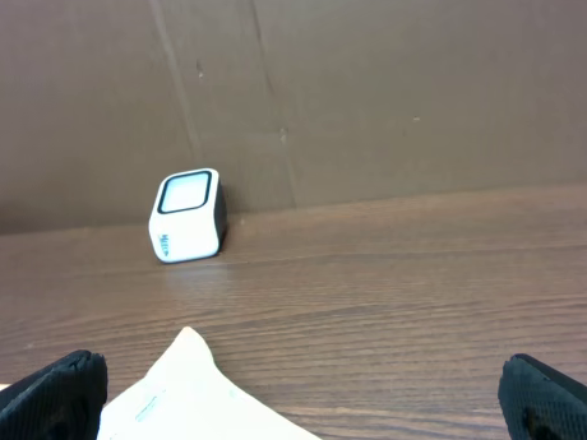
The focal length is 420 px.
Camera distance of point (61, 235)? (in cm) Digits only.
75.9

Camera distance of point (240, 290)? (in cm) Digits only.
47.8

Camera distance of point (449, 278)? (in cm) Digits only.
42.1

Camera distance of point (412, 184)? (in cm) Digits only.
61.5

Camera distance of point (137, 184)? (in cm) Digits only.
71.8

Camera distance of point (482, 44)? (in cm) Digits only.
51.4

